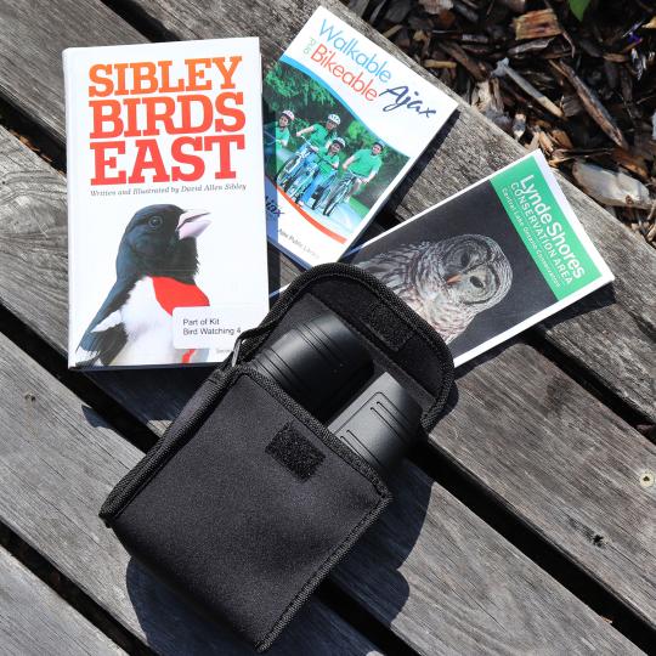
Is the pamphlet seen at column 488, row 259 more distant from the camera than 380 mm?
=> yep
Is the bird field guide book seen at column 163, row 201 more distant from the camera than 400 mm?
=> yep
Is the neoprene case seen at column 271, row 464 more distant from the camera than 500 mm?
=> yep
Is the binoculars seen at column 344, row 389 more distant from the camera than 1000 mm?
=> nope
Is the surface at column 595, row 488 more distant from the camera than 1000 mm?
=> nope
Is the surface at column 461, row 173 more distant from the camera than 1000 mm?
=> nope
